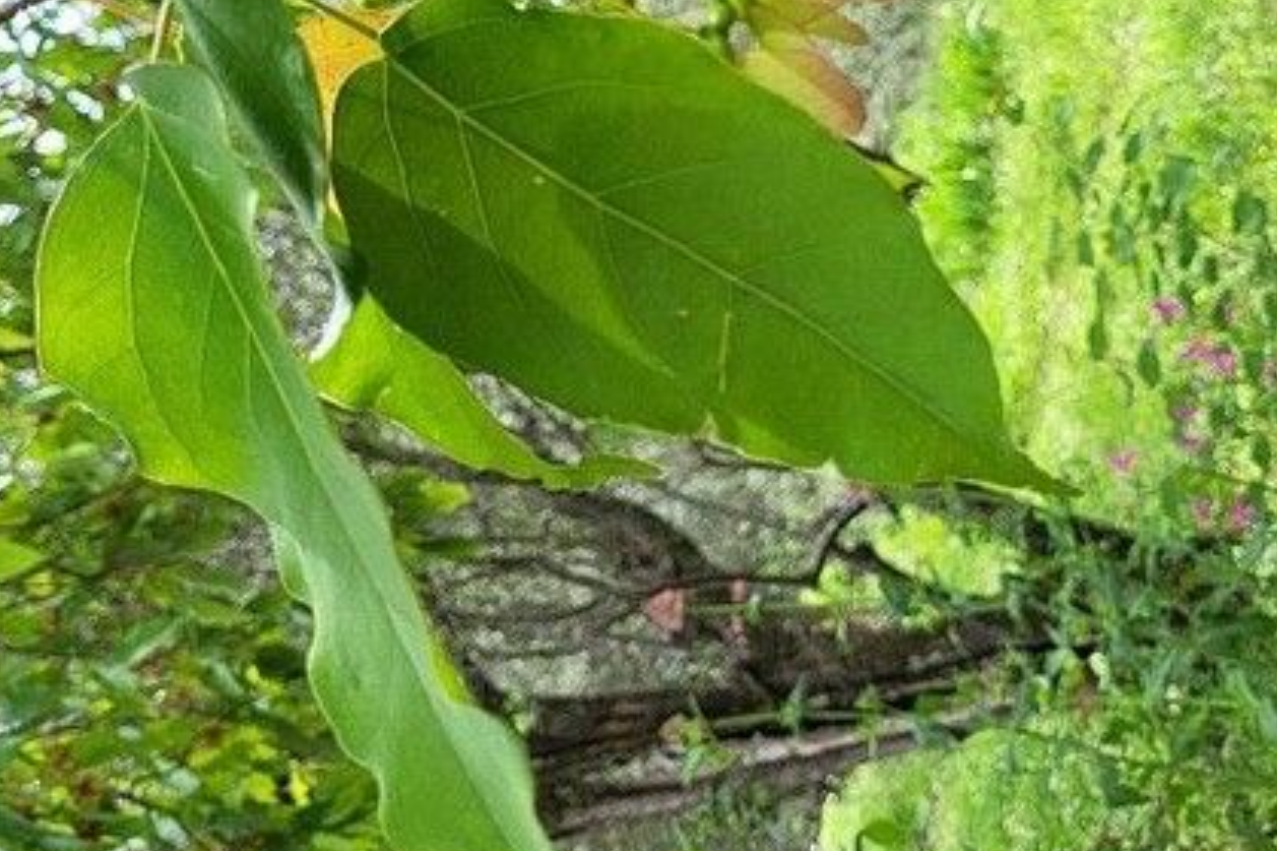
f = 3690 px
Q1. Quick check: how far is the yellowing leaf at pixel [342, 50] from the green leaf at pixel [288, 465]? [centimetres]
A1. Around 10.4 centimeters.

